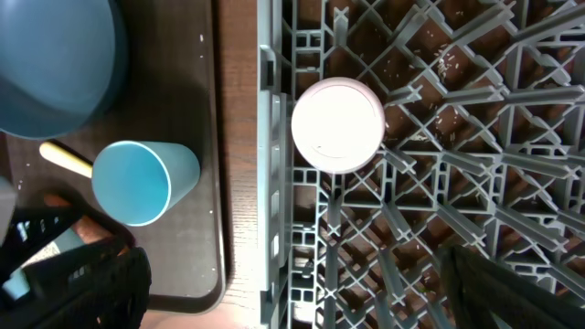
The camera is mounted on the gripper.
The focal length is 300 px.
What lateral offset do the fingertips have to make up to be aligned with the black tray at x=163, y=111?

left 6 inches

How far ahead of your fingertips is the black tray, counting only the way the gripper faces?

10 inches

